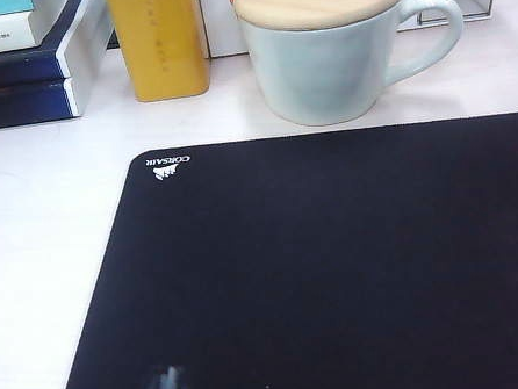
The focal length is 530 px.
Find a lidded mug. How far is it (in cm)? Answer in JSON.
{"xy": [325, 44], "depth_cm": 29.1}
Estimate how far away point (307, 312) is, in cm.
23.1
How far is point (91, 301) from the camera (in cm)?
25.9
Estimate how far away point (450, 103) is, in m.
0.34
